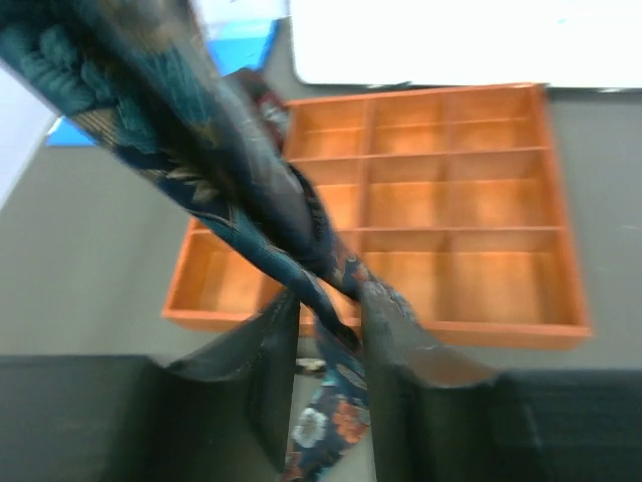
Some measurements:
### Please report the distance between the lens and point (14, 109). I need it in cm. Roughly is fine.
~63 cm

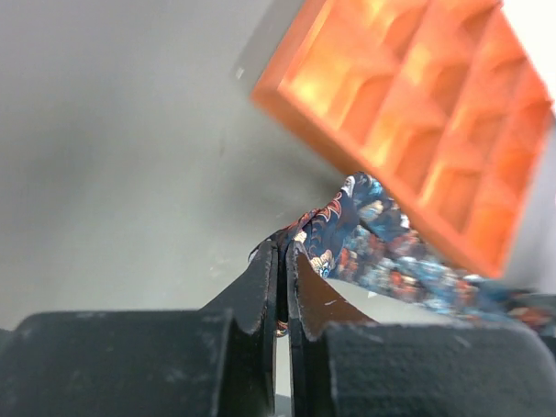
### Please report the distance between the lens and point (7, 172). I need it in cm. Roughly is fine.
~21 cm

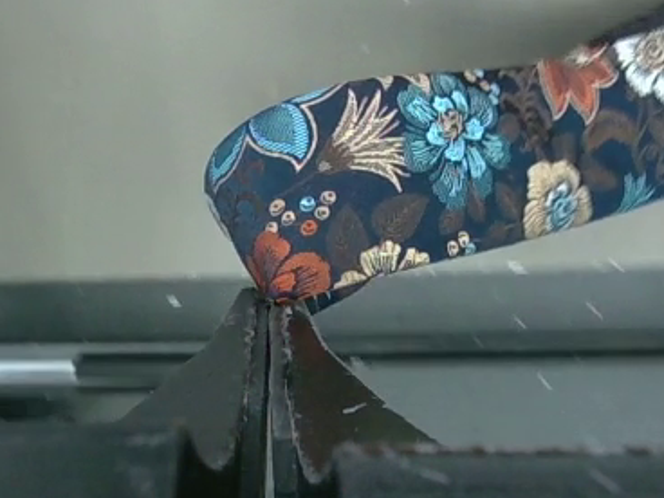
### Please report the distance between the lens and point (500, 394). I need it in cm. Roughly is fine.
~31 cm

